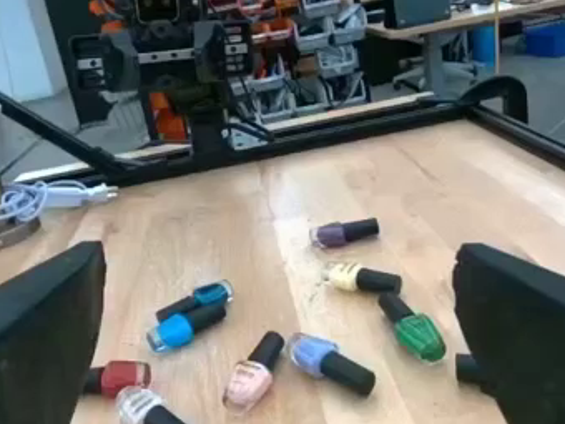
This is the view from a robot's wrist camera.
<question>The tiny light bottle seen at [251, 374] closer than 20cm to the fingertips? Yes or no?</question>
<answer>no</answer>
<question>Forward gap along the gripper's axis between gripper tips and the green bottle seen at [417, 335]? Report lengths in cm.</question>
<answer>18.4cm</answer>
<question>What would it take, sideways and vertically, for the arm to point at the green bottle seen at [417, 335]? Report lengths in cm.</question>
<answer>right by 11.2cm; down by 16.1cm</answer>
